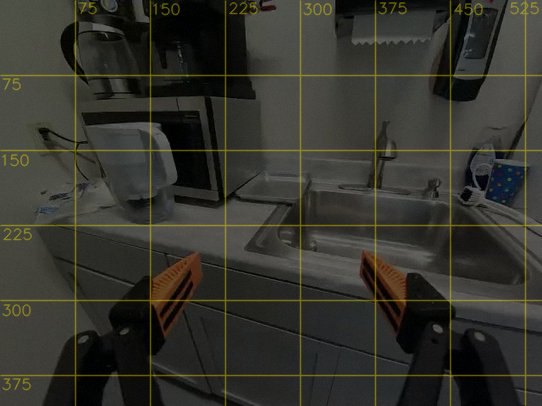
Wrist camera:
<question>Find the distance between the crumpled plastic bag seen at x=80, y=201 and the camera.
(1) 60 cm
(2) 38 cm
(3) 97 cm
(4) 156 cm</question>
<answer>1</answer>
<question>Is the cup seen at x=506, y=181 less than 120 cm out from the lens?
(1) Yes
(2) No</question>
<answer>1</answer>
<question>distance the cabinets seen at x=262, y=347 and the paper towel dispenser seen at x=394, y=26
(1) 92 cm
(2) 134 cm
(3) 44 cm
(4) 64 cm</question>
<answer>1</answer>
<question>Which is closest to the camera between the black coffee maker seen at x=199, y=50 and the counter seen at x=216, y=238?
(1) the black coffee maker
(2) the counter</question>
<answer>2</answer>
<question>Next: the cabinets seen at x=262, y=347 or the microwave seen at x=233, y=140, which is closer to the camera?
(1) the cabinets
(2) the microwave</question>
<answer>1</answer>
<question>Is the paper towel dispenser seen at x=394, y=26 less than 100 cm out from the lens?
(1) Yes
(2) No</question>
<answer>1</answer>
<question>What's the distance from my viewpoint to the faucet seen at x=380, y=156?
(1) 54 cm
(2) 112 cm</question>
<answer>1</answer>
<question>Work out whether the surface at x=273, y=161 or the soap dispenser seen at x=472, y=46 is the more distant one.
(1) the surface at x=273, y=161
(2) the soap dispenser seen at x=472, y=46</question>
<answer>1</answer>
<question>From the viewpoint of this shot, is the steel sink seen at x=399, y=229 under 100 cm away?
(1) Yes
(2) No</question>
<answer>1</answer>
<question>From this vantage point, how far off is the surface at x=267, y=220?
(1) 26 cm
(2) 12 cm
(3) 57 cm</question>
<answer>3</answer>
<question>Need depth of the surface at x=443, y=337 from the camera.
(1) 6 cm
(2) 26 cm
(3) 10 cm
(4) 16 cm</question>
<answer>3</answer>
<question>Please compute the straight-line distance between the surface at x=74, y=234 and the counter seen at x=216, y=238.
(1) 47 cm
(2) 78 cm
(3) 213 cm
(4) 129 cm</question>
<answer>1</answer>
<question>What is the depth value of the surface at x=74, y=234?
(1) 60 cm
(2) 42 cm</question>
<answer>1</answer>
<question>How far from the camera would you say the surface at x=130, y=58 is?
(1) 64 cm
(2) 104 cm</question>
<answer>1</answer>
